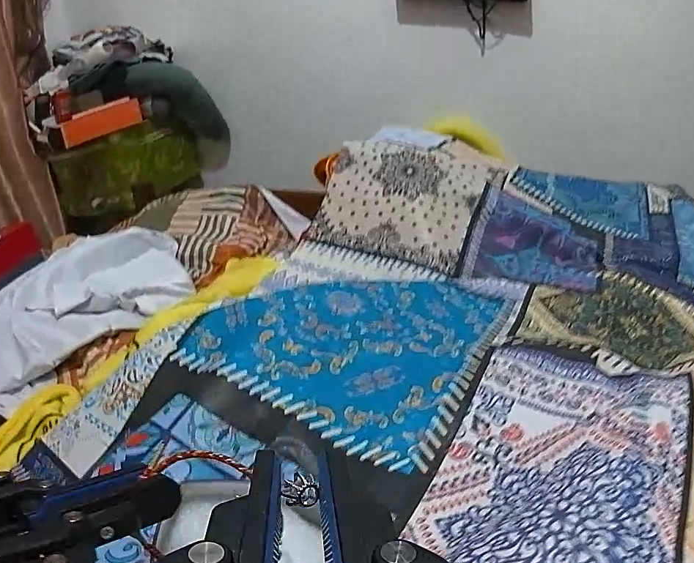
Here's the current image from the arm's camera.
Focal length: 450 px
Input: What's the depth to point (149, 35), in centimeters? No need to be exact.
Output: 155cm
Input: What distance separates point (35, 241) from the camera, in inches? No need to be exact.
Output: 39in
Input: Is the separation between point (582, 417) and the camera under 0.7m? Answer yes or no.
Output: yes
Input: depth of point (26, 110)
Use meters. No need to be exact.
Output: 1.37m
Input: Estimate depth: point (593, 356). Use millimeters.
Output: 323mm
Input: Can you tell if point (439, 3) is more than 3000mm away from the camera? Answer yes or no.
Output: no
